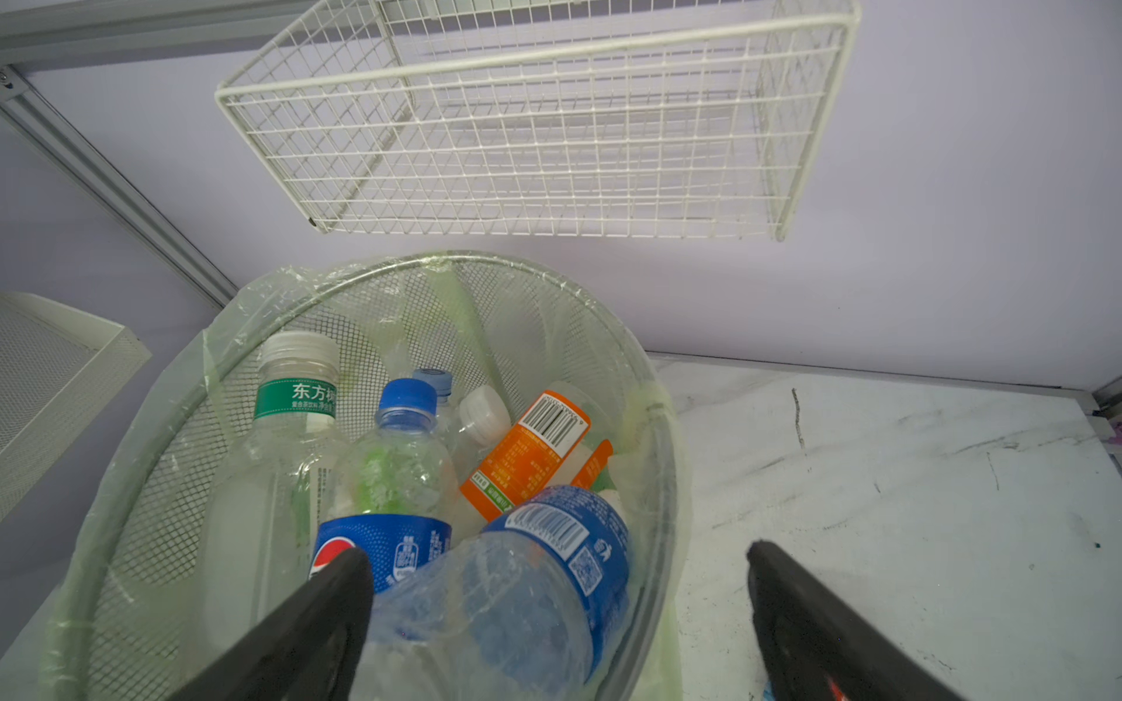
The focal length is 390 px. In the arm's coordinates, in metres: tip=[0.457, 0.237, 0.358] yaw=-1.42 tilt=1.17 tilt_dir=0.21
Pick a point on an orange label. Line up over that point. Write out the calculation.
Orange label: at (523, 461)
Where the gripper would land: (612, 661)
Gap right in the picture ≈ -0.030 m
Gap up in the picture ≈ 0.064 m
Picture right, in the arm's axes = (cos(yaw), sin(yaw)) = (cos(-1.42), sin(-1.42)) = (0.150, -0.989)
Picture up, in the arm's axes = (-sin(yaw), cos(yaw)) = (0.989, 0.150)
Move = gap right * picture right + gap up * picture up = -0.030 * (0.150, -0.989) + 0.064 * (0.989, 0.150) = (0.059, 0.039) m
Goal = tip + move = (0.457, 0.237) + (0.059, 0.039) = (0.516, 0.276) m
Distance to move = sqrt(0.059^2 + 0.039^2) = 0.071 m
Already lined up (within 0.02 m)? 0.071 >= 0.02, so no
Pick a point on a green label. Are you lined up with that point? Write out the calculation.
Green label: at (286, 395)
Where the gripper would land: (612, 661)
Gap right in the picture ≈ -0.158 m
Gap up in the picture ≈ 0.094 m
Picture right, in the arm's axes = (cos(yaw), sin(yaw)) = (cos(-1.42), sin(-1.42)) = (0.150, -0.989)
Picture up, in the arm's axes = (-sin(yaw), cos(yaw)) = (0.989, 0.150)
Move = gap right * picture right + gap up * picture up = -0.158 * (0.150, -0.989) + 0.094 * (0.989, 0.150) = (0.069, 0.170) m
Goal = tip + move = (0.457, 0.237) + (0.069, 0.170) = (0.526, 0.407) m
Distance to move = sqrt(0.069^2 + 0.170^2) = 0.183 m
Lined up (within 0.02 m)? 0.183 >= 0.02, so no
